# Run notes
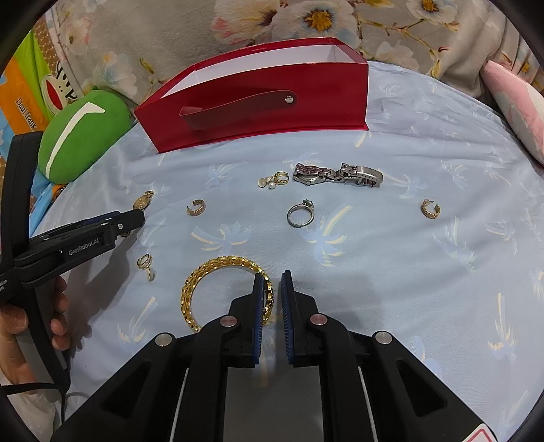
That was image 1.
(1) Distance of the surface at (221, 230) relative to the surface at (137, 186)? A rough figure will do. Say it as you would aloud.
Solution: eighteen centimetres
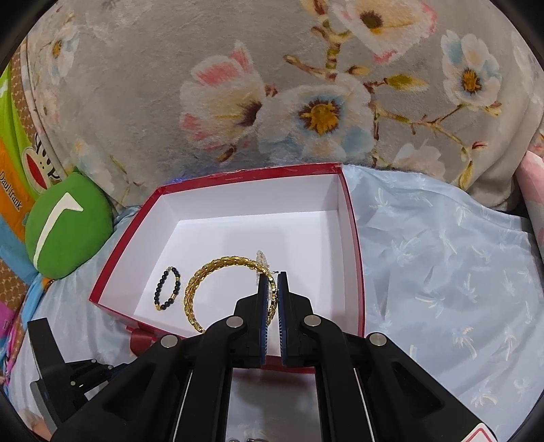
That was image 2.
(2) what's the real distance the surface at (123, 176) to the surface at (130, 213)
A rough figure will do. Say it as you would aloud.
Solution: twelve centimetres
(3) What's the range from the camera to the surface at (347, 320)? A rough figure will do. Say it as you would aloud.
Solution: twenty-one centimetres
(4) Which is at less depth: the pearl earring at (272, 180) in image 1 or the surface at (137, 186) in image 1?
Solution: the pearl earring at (272, 180) in image 1
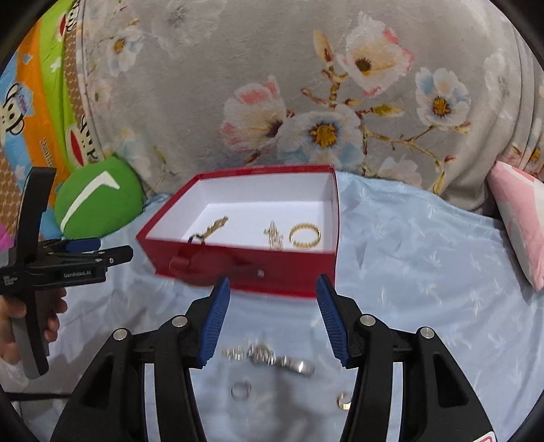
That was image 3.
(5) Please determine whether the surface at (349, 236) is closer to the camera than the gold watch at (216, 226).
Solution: yes
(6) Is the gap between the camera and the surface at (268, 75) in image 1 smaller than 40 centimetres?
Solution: yes
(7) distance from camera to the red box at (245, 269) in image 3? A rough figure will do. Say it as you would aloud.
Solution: twenty-seven centimetres
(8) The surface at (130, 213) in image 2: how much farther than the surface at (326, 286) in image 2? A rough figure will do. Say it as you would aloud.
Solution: twenty-seven centimetres
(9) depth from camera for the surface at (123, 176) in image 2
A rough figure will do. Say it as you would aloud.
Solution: forty-four centimetres
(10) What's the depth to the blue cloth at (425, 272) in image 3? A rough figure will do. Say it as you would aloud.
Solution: twenty-eight centimetres
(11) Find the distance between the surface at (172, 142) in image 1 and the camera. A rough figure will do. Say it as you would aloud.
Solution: twenty-eight centimetres
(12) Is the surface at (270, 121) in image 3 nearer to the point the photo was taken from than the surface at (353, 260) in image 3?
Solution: no
